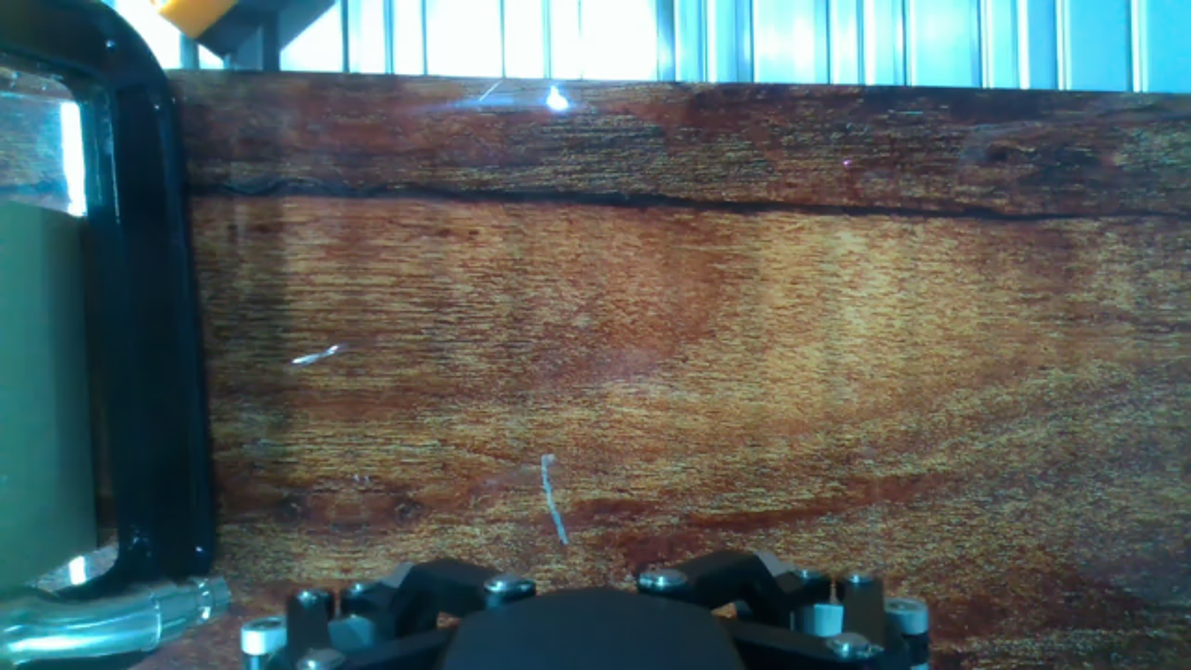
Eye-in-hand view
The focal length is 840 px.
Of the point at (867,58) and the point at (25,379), the point at (25,379) is higher.
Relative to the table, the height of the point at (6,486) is 7 cm.
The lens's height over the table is 43 cm.
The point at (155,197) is 3 cm above the table.
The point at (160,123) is 2 cm above the table.
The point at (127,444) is 4 cm above the table.
